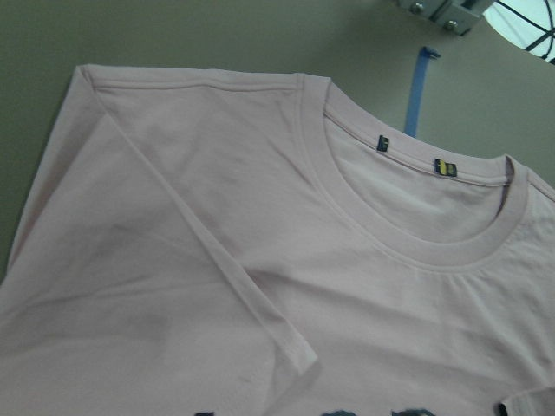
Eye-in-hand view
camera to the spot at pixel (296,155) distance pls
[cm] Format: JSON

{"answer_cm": 26.3}

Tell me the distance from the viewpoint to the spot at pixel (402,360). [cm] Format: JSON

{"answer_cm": 24.3}

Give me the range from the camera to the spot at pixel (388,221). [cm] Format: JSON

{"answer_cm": 27.0}

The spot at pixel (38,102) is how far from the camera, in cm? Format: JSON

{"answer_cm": 22.1}

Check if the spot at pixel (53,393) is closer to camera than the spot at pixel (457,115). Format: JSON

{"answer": true}

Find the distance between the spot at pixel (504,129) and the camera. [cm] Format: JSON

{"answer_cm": 32.8}

